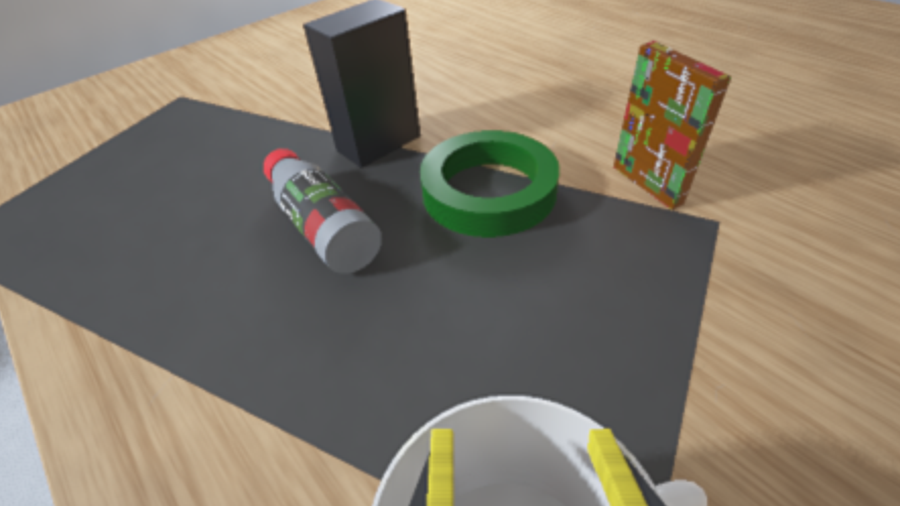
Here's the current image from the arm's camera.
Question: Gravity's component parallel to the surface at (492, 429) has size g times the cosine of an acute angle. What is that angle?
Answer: 1°

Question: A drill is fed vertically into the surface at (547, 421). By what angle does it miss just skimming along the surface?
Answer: 0°

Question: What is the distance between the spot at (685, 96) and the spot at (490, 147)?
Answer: 15.2 cm

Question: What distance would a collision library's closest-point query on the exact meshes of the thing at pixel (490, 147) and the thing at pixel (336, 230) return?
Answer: 5.0 cm

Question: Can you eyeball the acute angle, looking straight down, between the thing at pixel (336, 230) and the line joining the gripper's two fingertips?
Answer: 54°

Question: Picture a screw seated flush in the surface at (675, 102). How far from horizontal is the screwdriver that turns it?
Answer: 0°

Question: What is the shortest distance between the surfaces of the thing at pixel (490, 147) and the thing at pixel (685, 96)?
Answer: 5.3 cm

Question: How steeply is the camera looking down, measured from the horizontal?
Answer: 45°

